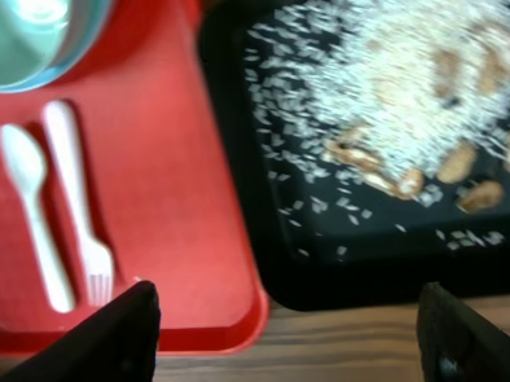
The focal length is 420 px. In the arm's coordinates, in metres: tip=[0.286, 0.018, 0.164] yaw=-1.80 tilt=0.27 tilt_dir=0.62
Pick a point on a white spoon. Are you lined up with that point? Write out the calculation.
White spoon: at (25, 163)
Where the gripper would land: (345, 138)
Error right in the image ≈ -0.232 m
Error up in the image ≈ -0.032 m
Image right, in the arm's axes = (cos(yaw), sin(yaw)) = (cos(-1.80), sin(-1.80)) = (-0.227, -0.974)
Image up, in the arm's axes = (-sin(yaw), cos(yaw)) = (0.974, -0.227)
Move = error right × image right + error up × image up = -0.232 × (-0.227, -0.974) + (-0.032) × (0.974, -0.227) = (0.021, 0.233) m
New position = tip + move = (0.286, 0.018) + (0.021, 0.233) = (0.307, 0.251) m
Length of the move = √(0.021² + 0.233²) = 0.234 m
Lined up (within 0.02 m)? 0.234 ≥ 0.02, so no
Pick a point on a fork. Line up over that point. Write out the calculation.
Fork: at (60, 118)
Where the gripper would land: (345, 138)
Error right in the image ≈ -0.197 m
Error up in the image ≈ 0.003 m
Image right, in the arm's axes = (cos(yaw), sin(yaw)) = (cos(-1.80), sin(-1.80)) = (-0.227, -0.974)
Image up, in the arm's axes = (-sin(yaw), cos(yaw)) = (0.974, -0.227)
Move = error right × image right + error up × image up = -0.197 × (-0.227, -0.974) + 0.003 × (0.974, -0.227) = (0.048, 0.191) m
New position = tip + move = (0.286, 0.018) + (0.048, 0.191) = (0.334, 0.209) m
Length of the move = √(0.048² + 0.191²) = 0.197 m
Lined up before moving (within 0.02 m)? 0.197 ≥ 0.02, so no
